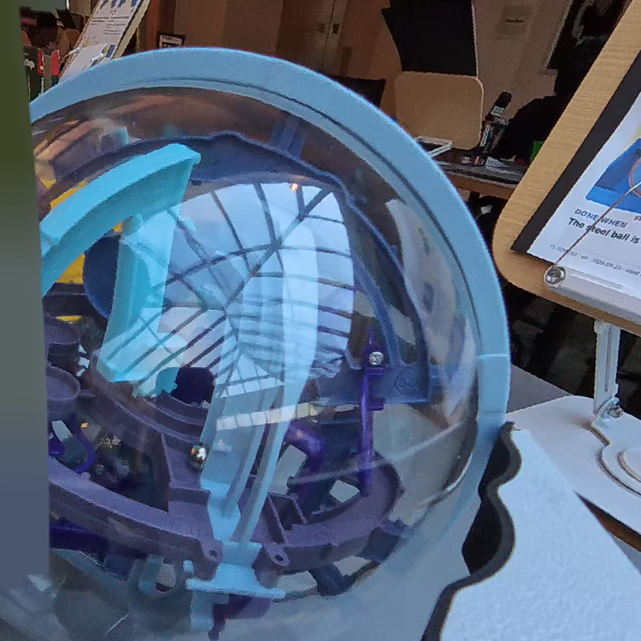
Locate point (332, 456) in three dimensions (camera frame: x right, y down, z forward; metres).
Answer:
(0.002, 0.032, 0.125)

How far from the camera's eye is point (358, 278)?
0.136m

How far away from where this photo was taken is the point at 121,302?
120 mm

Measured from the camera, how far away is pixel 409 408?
133 millimetres

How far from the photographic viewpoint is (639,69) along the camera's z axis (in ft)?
1.518

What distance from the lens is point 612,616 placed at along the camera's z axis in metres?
0.078

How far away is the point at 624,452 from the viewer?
49.1 cm

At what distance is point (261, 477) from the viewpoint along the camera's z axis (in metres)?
0.117

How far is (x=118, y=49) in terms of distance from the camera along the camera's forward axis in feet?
3.564

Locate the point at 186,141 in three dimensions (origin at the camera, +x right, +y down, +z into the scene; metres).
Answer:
(-0.033, -0.040, 0.135)

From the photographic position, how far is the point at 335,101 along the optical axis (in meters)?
0.137

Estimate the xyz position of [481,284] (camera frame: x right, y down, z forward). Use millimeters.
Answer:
(34, -6, 140)
